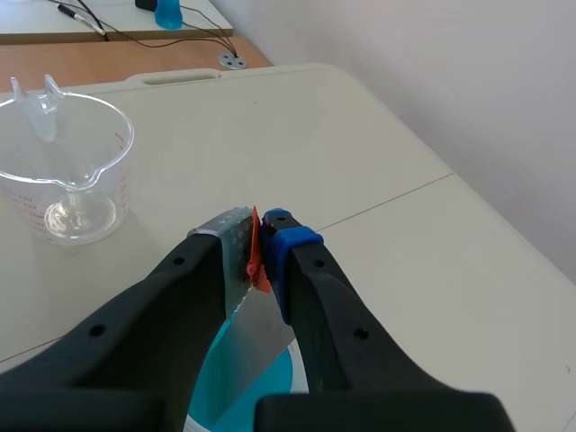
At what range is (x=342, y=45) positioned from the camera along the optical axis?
735 millimetres

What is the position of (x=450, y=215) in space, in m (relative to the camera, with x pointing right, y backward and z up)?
(0.185, -0.414, -0.002)

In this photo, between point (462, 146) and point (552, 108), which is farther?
point (462, 146)

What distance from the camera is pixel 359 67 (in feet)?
2.349

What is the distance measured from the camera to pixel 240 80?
0.467 metres

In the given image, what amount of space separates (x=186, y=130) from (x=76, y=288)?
0.662 feet

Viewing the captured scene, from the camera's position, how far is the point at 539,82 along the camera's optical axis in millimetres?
480

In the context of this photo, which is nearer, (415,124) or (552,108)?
(552,108)

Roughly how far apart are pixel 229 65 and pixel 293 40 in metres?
0.170

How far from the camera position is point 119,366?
0.060 metres

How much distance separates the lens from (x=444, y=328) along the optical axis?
31.7 cm

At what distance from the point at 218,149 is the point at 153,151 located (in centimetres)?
6.6

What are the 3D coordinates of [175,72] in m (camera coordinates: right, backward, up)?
(-0.157, -0.462, 0.187)

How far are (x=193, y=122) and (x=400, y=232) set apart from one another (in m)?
0.259

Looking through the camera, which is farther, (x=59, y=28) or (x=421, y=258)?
(x=59, y=28)

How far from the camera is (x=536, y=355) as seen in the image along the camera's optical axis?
12.73 inches

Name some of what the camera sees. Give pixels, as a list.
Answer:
- blue solution (268, 378)

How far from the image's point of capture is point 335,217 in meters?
0.365
